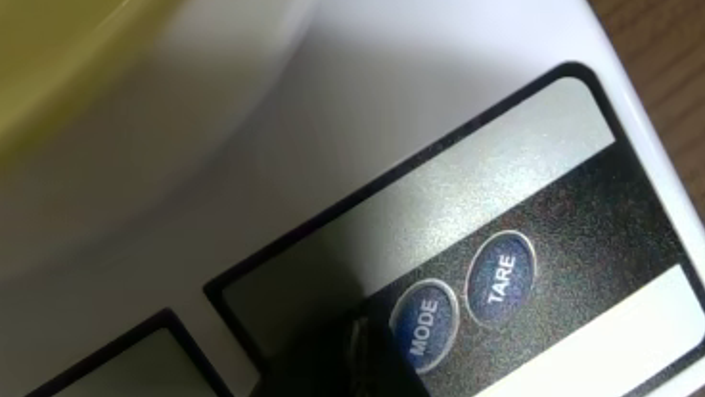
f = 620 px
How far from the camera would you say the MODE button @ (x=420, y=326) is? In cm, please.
10.0 centimetres
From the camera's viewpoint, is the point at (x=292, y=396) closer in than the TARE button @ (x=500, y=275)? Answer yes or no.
Yes
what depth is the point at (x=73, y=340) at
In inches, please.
3.7 inches
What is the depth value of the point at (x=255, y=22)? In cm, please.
8.5 centimetres
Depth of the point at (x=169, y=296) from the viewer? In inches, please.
3.7 inches
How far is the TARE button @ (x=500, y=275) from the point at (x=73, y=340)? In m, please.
0.066 metres
